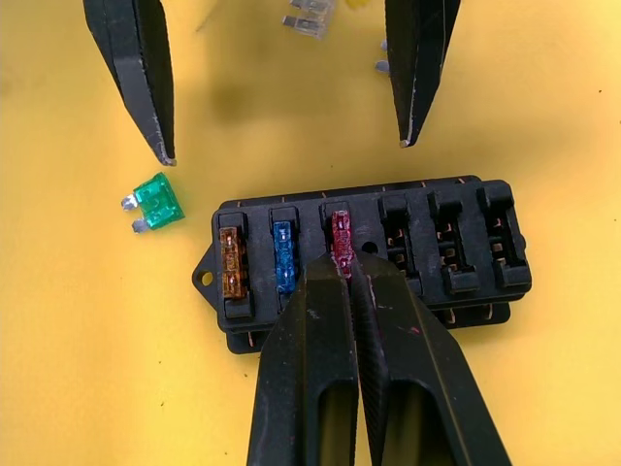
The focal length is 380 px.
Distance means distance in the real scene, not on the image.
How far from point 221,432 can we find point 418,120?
11.2 centimetres

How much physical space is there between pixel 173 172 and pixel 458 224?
9.8 centimetres

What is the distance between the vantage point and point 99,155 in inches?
5.48

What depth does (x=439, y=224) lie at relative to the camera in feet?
0.368

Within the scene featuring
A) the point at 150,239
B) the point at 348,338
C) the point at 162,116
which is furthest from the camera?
the point at 150,239

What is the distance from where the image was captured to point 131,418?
0.120 meters

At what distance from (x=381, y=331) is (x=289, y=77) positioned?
0.115 metres

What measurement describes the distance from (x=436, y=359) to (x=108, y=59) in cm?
10.4

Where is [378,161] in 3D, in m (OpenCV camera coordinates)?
(0.027, -0.026, 0.141)

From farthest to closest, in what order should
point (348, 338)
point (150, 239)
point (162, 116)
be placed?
point (150, 239) > point (162, 116) > point (348, 338)

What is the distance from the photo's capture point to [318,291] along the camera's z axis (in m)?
0.078

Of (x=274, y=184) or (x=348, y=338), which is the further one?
(x=274, y=184)

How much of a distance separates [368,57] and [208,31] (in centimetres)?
6.5

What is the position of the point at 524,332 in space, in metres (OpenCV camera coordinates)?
(0.074, 0.034, 0.127)

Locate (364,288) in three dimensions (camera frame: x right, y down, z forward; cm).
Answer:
(1.3, 1.2, 8.3)

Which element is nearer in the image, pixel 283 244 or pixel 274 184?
pixel 283 244

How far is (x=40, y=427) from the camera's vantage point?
119 millimetres

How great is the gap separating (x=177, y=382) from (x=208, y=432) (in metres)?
0.018

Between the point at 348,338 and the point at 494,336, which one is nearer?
the point at 348,338

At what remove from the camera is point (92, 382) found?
0.122 m

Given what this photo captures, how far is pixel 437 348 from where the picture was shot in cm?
6.4

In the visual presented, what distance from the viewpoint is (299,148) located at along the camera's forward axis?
142 millimetres

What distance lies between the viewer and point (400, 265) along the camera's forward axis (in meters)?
0.112
